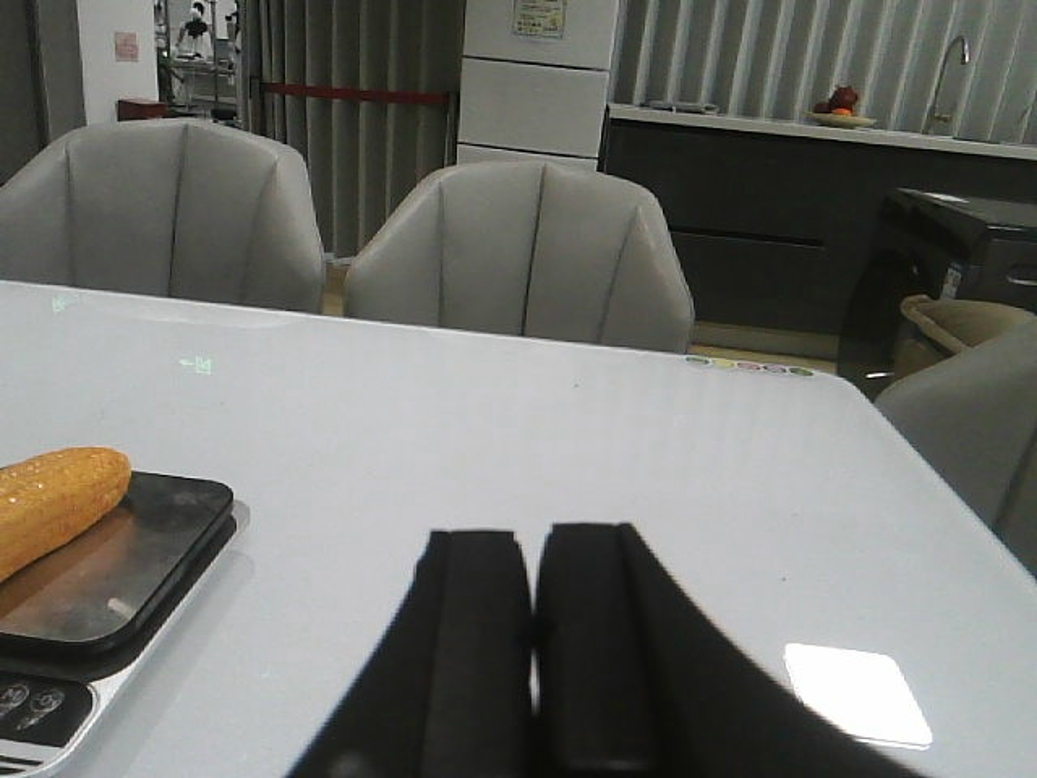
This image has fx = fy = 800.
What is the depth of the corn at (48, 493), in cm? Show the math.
Physical size ≈ 4.4 cm
Edge pixels: (28, 460), (75, 537)
Apparent size = √((75 − 28)² + (537 − 460)²) = 90 px
Depth = focal length × physical size ÷ apparent size = 800 × 4.4 ÷ 90 = 39.1 cm
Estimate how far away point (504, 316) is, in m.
1.189
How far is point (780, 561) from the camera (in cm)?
51.0
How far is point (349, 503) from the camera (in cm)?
52.7
